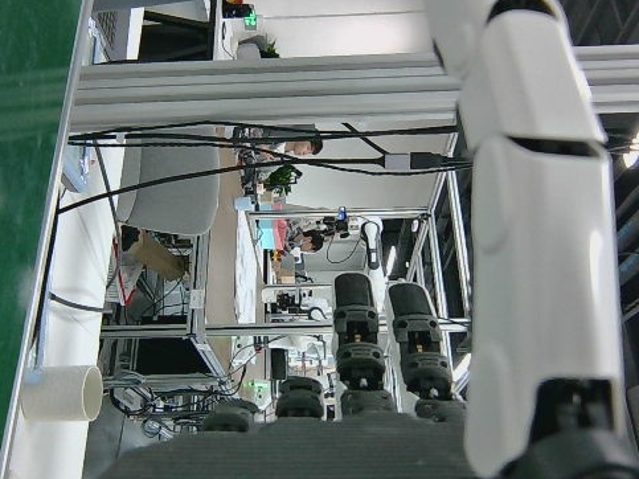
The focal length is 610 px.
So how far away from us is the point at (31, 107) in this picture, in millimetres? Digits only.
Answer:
350
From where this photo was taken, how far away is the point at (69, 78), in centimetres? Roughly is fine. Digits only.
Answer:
41
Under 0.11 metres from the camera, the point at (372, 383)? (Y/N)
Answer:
N
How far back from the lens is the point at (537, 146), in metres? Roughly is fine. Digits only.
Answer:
0.11
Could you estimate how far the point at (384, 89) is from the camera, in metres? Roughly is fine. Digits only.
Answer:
0.57
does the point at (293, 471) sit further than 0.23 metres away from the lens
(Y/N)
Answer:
N
